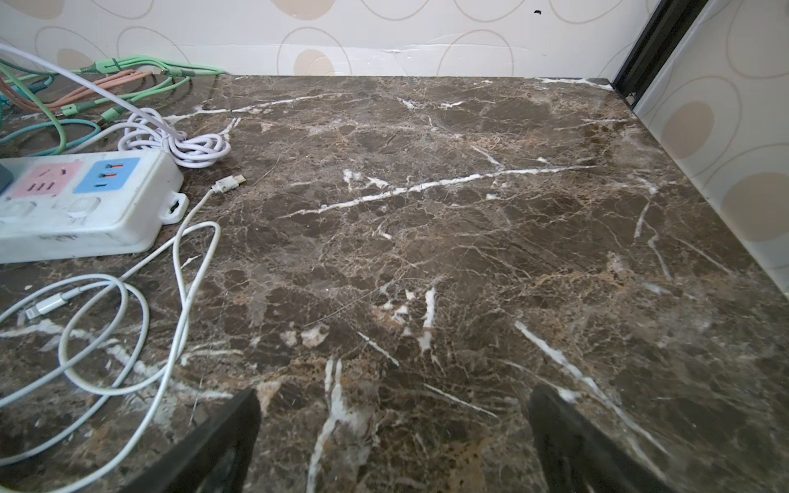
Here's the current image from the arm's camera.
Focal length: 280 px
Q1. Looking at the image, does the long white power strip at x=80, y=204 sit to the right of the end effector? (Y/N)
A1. N

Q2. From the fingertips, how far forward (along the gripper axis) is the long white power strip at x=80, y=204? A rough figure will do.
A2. 111 mm

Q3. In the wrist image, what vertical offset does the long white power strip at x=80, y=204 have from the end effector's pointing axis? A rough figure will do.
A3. 28 mm up

